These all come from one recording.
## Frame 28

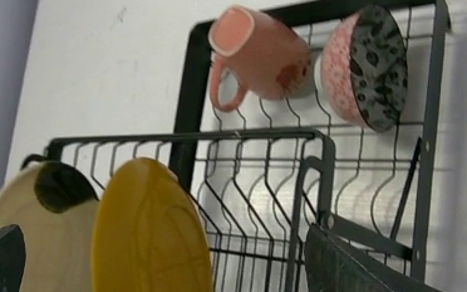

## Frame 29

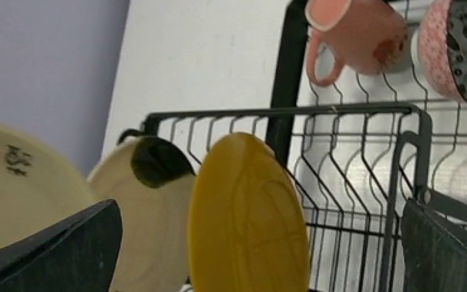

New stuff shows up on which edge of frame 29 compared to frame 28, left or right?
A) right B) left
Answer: B) left
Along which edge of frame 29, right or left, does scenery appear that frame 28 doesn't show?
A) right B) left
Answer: B) left
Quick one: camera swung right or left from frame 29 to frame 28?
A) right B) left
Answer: A) right
